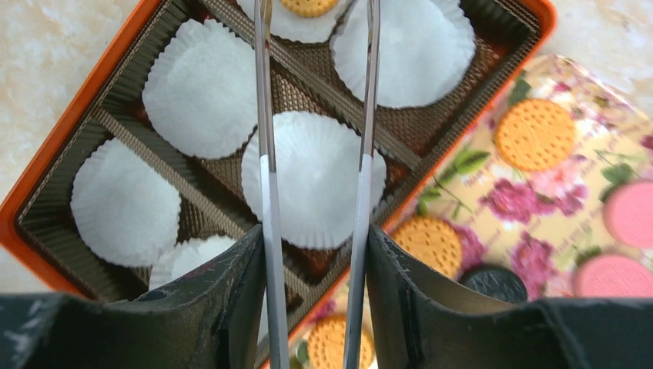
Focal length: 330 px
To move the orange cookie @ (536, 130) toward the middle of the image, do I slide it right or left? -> left
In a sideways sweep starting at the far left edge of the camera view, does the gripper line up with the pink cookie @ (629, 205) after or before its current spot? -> after
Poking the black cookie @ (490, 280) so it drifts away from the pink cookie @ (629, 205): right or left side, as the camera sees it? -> right
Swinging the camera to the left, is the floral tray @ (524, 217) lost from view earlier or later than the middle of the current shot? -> earlier
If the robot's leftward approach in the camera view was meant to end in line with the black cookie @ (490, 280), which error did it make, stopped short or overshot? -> overshot
